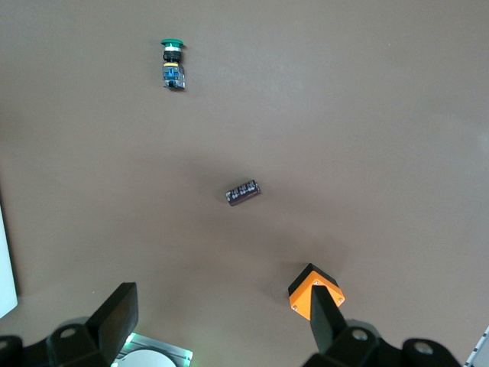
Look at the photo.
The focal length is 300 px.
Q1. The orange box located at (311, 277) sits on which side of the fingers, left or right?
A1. Going by the photo, right.

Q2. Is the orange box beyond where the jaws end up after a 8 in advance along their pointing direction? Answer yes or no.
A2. yes

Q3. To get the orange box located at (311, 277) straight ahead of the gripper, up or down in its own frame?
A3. Move down.

